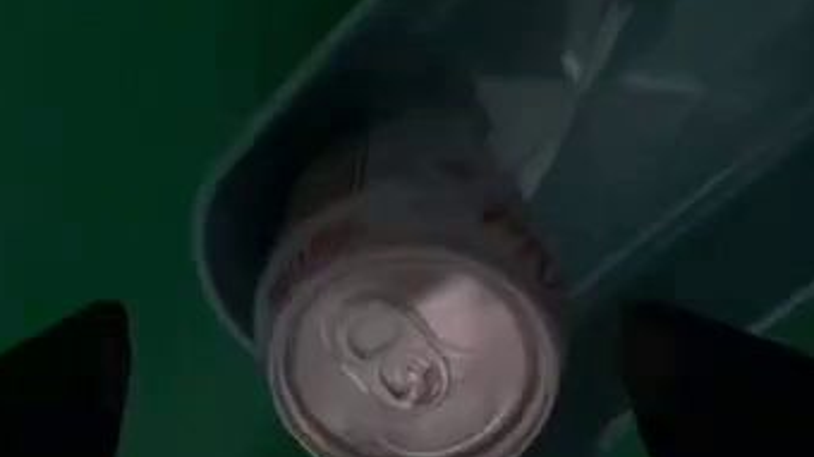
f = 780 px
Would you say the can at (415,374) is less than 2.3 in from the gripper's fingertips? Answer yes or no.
Yes

